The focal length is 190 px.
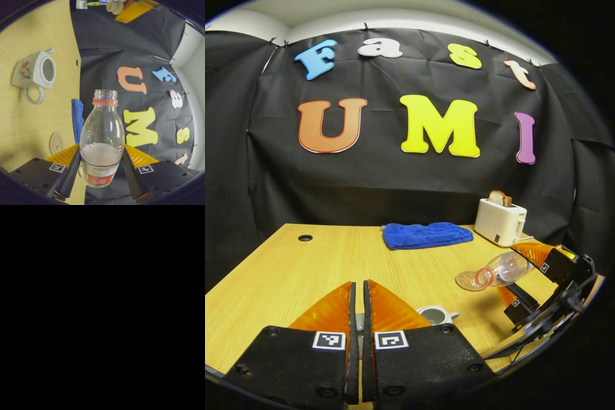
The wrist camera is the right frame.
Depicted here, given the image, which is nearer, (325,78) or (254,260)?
(254,260)

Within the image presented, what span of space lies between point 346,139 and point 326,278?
0.579 meters

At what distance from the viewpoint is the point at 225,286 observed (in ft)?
0.636

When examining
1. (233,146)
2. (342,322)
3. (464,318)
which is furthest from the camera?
(233,146)

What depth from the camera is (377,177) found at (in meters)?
0.685

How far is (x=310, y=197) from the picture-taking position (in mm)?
661

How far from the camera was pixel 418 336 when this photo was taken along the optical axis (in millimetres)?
65

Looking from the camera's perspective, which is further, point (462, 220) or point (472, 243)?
point (462, 220)

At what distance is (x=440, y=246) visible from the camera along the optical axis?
60.1 centimetres

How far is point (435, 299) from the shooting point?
0.338 meters

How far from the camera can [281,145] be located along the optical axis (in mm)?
590

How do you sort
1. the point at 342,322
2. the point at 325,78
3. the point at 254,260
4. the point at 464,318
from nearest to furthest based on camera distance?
the point at 342,322 → the point at 464,318 → the point at 254,260 → the point at 325,78

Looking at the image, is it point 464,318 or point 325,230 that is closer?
point 464,318

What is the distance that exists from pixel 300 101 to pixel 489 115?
0.864m

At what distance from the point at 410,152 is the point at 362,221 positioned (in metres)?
0.374

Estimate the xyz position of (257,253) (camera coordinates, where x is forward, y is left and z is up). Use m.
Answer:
(0.366, 0.420, -0.163)

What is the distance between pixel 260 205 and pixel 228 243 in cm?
25.6

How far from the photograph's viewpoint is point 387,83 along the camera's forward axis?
63.5 centimetres

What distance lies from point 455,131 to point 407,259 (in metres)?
0.588

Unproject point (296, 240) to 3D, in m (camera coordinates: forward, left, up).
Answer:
(0.508, 0.368, -0.137)

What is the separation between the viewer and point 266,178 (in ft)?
2.009

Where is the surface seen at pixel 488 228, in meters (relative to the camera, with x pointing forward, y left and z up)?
(0.668, -0.317, -0.097)

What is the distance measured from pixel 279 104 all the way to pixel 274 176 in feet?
1.314
